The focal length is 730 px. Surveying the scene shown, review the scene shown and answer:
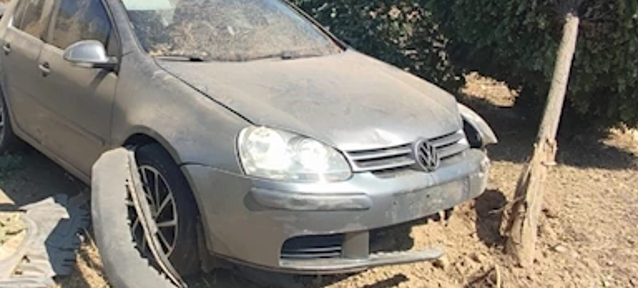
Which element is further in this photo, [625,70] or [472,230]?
[625,70]

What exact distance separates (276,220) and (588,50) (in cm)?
367

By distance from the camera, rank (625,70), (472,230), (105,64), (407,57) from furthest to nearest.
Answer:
(407,57) → (625,70) → (472,230) → (105,64)

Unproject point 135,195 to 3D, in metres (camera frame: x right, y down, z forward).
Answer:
(-0.88, 0.25, 3.43)

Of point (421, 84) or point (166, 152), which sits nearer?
point (166, 152)

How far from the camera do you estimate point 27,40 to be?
16.3 ft

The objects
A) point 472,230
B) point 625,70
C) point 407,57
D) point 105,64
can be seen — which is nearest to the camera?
point 105,64

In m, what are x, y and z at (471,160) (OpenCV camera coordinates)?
(0.75, 0.08, 3.86)

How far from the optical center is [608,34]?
5.80m

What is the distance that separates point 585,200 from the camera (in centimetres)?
536

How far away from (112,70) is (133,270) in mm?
1266

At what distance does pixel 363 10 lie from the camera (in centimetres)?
758

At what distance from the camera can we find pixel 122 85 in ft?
12.7

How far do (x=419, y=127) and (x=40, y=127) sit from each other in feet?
8.42

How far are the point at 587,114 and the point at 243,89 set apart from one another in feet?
12.6

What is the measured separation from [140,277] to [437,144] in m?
1.57

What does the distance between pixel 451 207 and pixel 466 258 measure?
603 millimetres

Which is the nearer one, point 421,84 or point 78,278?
point 78,278

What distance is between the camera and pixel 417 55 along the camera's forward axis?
23.5 feet

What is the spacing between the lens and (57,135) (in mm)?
4481

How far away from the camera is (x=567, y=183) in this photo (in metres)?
5.72

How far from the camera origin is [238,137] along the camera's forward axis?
326 centimetres

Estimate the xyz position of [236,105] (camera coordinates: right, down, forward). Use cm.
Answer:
(-39, -18, 343)
